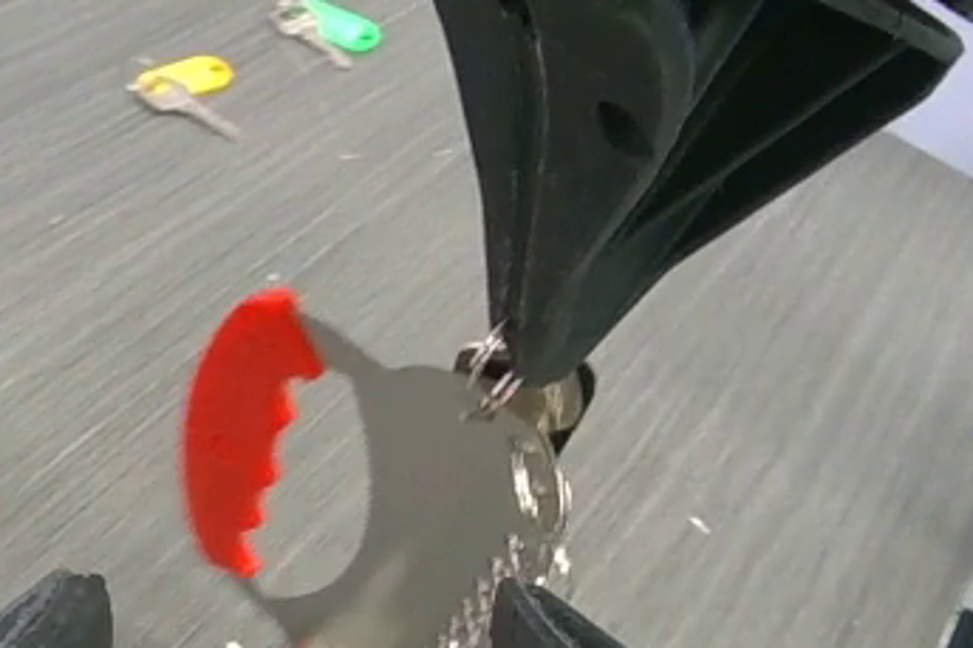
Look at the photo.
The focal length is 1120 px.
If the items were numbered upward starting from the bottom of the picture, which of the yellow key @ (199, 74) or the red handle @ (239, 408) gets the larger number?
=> the yellow key
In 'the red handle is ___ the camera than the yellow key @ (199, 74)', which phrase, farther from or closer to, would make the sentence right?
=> closer to
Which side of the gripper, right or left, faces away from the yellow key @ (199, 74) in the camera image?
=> right
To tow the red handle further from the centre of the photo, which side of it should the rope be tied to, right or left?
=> left
